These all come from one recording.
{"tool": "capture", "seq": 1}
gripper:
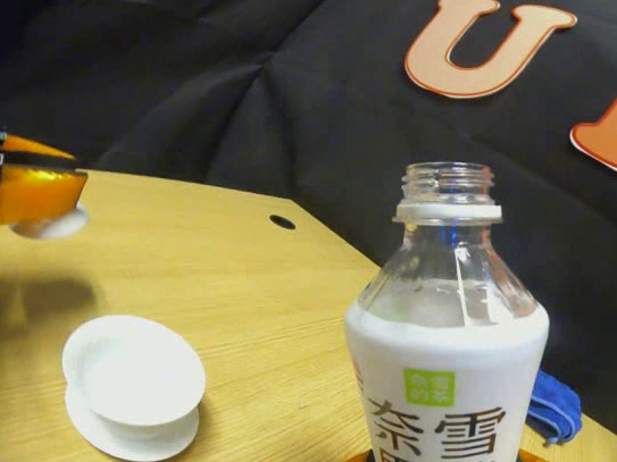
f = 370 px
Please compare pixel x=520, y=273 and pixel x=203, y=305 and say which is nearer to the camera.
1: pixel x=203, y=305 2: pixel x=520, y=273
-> 1
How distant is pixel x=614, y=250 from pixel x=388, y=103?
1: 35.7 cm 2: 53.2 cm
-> 2
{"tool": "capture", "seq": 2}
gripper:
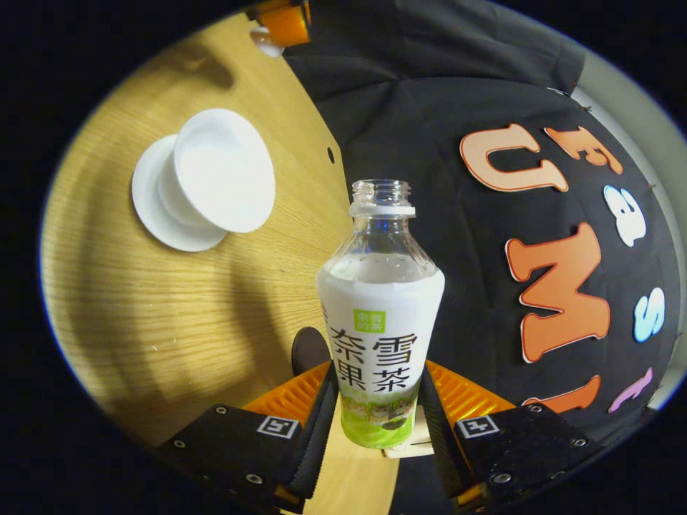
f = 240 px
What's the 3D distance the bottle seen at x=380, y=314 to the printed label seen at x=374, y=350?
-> 1.9 cm
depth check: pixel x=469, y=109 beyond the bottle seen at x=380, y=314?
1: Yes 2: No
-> 1
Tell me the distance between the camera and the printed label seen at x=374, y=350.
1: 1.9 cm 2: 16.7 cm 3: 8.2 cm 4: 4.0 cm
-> 3
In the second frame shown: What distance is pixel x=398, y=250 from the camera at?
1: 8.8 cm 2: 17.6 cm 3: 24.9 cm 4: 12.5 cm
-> 1
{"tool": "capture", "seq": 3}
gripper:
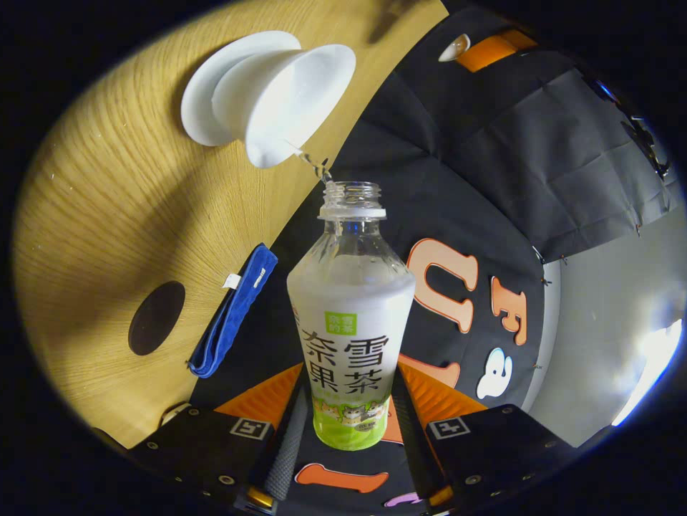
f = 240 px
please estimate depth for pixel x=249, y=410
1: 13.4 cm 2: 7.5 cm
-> 2
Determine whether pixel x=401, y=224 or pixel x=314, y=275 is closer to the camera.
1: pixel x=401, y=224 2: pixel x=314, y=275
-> 2
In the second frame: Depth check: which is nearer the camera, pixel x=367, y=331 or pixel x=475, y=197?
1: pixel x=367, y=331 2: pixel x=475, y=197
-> 1
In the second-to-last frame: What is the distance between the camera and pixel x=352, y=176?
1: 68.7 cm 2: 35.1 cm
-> 1
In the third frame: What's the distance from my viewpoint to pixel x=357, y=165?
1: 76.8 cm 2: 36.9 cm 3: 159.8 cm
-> 1
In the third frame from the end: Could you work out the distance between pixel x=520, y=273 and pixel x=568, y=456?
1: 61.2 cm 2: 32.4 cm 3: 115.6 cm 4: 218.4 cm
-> 2
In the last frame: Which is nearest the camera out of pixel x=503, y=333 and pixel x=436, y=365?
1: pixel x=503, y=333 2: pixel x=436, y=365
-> 2
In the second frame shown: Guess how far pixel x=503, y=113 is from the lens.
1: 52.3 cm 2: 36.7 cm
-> 1
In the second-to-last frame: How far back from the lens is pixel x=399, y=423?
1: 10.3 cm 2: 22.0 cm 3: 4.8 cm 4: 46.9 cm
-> 1
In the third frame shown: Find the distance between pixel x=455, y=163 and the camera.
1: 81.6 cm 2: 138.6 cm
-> 1
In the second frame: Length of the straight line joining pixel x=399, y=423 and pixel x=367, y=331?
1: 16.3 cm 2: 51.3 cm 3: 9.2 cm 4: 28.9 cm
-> 3
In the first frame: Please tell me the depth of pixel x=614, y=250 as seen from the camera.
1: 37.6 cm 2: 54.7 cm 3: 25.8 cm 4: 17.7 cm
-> 1
